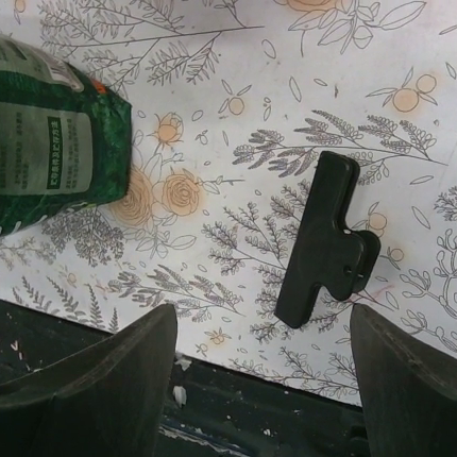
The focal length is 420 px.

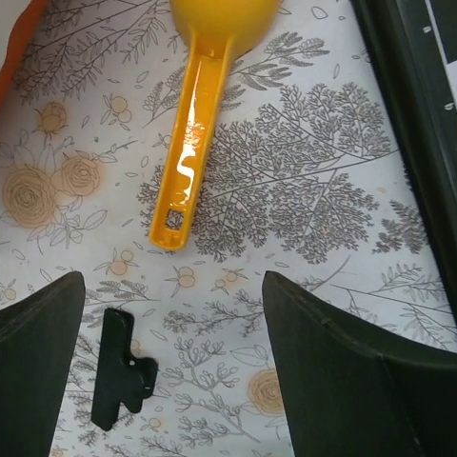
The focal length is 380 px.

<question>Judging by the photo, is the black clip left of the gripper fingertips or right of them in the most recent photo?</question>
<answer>left</answer>
